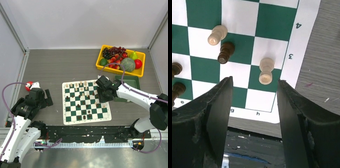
What's the camera depth reading for the cream pawn at pixel (267, 70) in millimeters? No need to be exact. Don't use digits. -> One hundred ninety millimetres.
The cream pawn at pixel (267, 70), relative to the gripper: left side or right side? -> Right.
